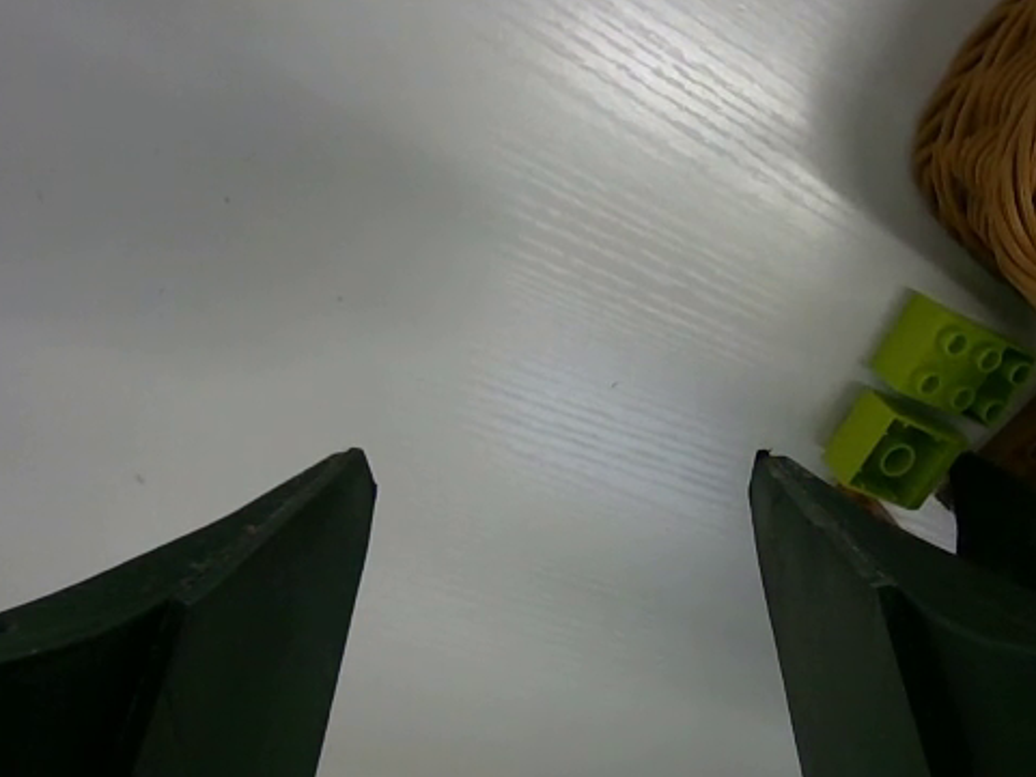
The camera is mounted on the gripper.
1. Looking at the gripper camera image, is the yellow-green lego @ (892, 455) wider than 2 cm?
Yes.
2. State which way the yellow-green lego @ (892, 455) must move sideways for it to be horizontally centred in the photo.
Left.
